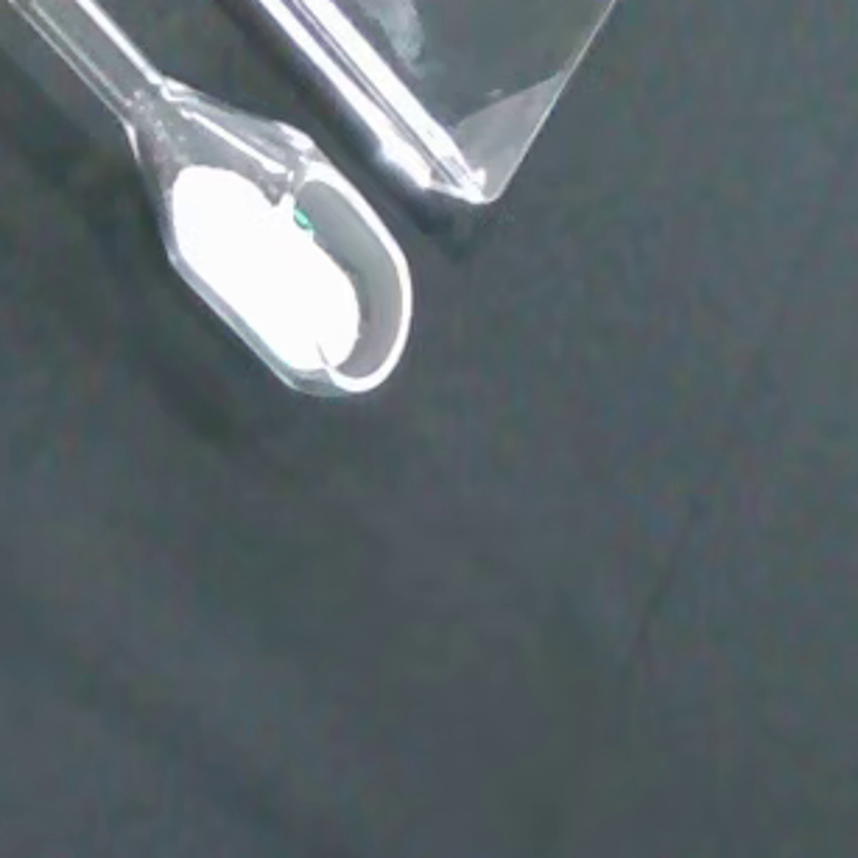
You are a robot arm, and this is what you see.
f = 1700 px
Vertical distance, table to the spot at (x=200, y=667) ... 0.0 centimeters
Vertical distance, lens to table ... 27.9 centimeters
